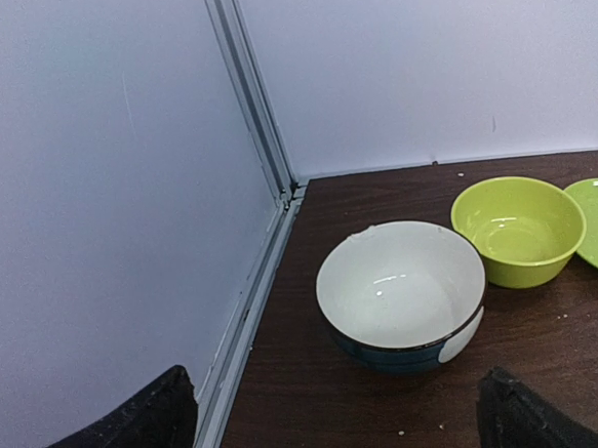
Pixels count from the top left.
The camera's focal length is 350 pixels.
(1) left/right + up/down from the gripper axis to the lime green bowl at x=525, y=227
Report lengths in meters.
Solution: right: 0.176, down: 0.044
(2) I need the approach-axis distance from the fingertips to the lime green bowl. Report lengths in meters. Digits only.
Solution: 0.194
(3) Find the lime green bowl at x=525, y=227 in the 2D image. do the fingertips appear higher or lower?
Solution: lower
